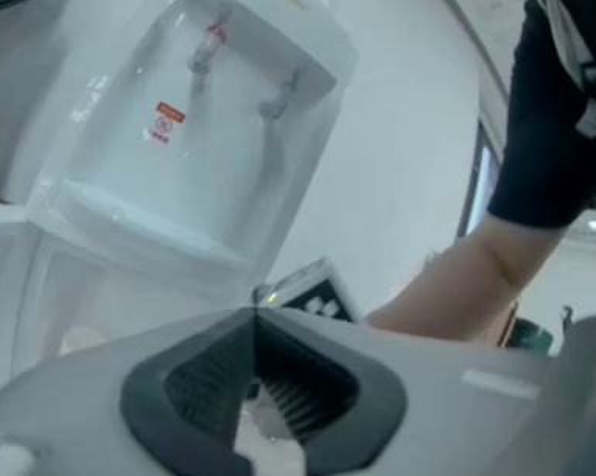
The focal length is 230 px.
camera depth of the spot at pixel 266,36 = 227 mm.
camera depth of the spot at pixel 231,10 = 191 mm.
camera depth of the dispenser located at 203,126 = 233 mm.
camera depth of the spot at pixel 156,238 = 195 mm.
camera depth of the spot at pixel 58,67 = 319 mm.
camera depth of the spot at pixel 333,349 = 81 mm.
